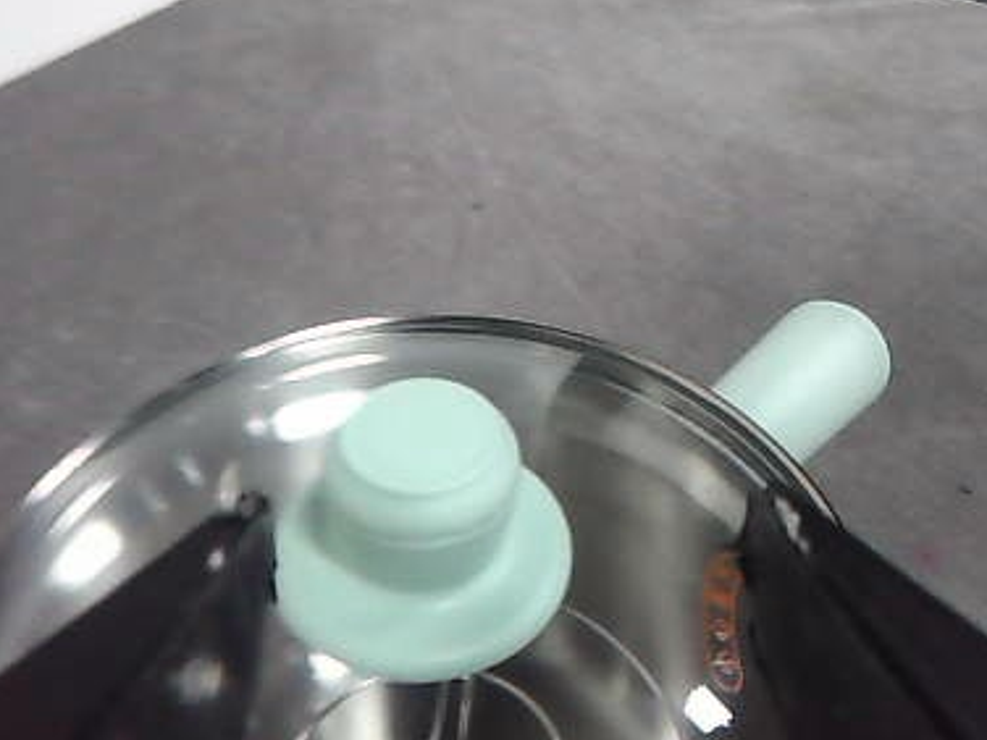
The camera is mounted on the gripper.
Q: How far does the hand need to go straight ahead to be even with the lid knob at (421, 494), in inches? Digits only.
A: 1.6
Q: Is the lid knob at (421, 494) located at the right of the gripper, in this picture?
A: Nope
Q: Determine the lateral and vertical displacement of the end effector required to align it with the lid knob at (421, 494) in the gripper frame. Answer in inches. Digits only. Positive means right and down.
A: (-0.5, 1.1)
